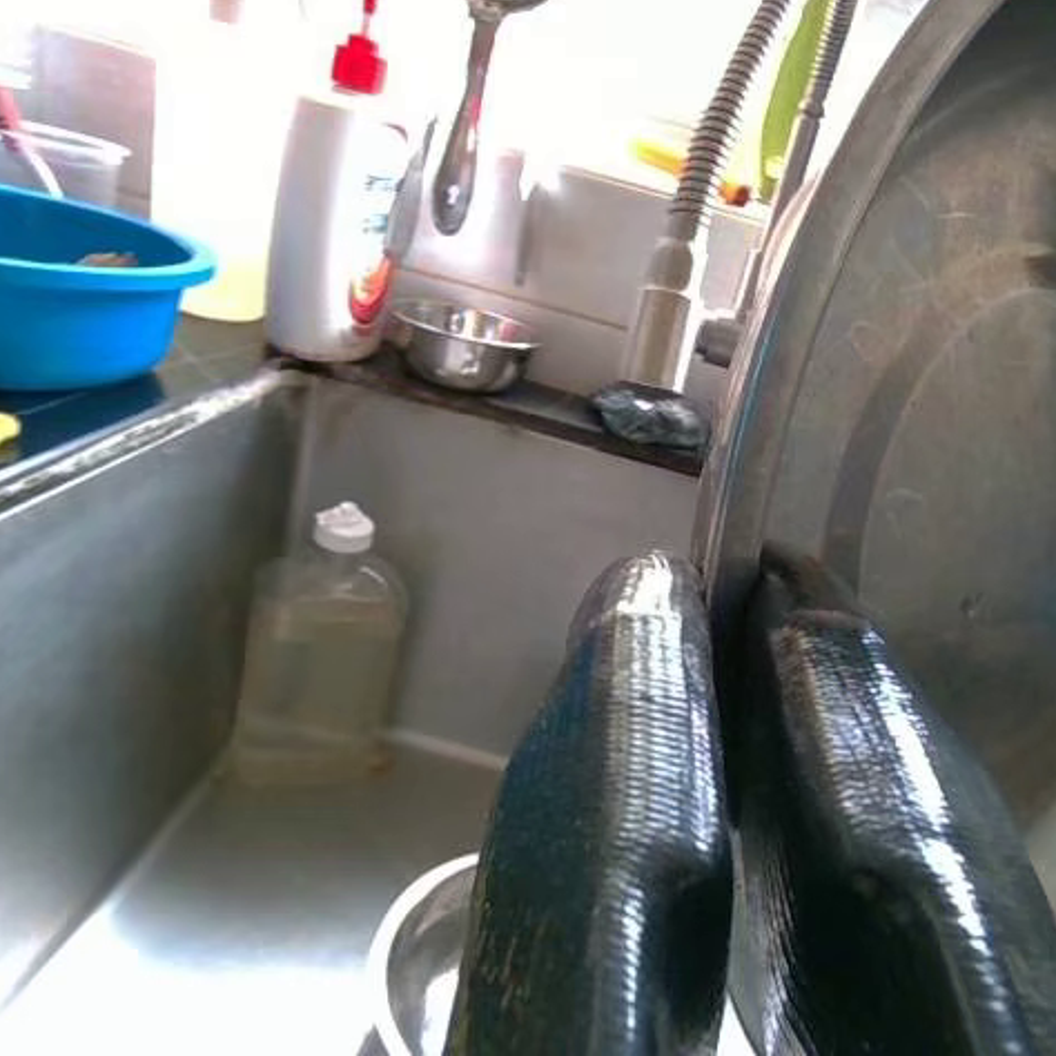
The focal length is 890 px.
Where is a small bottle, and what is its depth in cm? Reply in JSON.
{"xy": [328, 609], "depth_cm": 47.2}
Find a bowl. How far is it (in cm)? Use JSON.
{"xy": [462, 348], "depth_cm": 48.7}
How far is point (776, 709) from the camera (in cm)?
7.1
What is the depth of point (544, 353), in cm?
54.3
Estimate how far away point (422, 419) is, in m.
0.501
